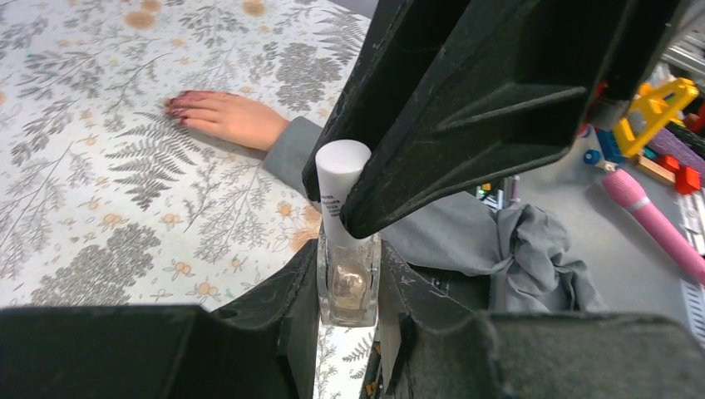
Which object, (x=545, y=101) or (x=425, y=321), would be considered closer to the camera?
(x=425, y=321)

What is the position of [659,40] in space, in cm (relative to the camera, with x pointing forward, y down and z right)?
(9.7, -4.5, 8.4)

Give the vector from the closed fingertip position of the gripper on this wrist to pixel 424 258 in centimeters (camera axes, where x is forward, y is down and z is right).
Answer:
(29.3, 5.0, 8.9)

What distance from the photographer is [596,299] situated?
421mm

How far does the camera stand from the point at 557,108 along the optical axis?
0.110 metres

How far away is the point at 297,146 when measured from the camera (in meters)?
0.449

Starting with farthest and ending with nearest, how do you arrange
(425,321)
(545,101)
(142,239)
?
(142,239) > (545,101) > (425,321)

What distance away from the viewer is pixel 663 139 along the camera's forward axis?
2.273ft

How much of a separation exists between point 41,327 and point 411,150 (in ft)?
0.255

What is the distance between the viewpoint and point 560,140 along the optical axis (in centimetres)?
11.4

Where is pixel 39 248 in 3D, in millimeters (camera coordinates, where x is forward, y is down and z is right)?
(359, 45, -320)

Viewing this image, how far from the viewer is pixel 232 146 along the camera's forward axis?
1.558 feet

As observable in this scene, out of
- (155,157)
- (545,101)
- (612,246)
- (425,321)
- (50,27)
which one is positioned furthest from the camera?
(612,246)

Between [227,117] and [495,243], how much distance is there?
1.203ft

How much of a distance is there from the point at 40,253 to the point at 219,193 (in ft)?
0.600

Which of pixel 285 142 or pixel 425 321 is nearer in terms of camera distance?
pixel 425 321

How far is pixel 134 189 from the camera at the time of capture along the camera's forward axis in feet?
1.355

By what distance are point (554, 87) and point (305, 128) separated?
1.233 feet

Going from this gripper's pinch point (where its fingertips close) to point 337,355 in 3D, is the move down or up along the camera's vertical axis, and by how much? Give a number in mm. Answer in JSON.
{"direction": "down", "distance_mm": 147}

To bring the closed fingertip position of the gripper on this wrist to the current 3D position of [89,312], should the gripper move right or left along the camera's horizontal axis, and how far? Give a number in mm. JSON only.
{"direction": "left", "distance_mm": 23}

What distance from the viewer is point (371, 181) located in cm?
9.3

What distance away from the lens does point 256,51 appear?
57.0cm

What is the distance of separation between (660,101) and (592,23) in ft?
2.169

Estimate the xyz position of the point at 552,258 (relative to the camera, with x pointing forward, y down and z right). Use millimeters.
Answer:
(419, 66, 234)

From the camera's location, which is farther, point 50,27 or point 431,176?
point 50,27

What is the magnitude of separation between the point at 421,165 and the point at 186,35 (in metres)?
0.582

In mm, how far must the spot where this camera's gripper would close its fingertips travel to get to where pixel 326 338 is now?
280
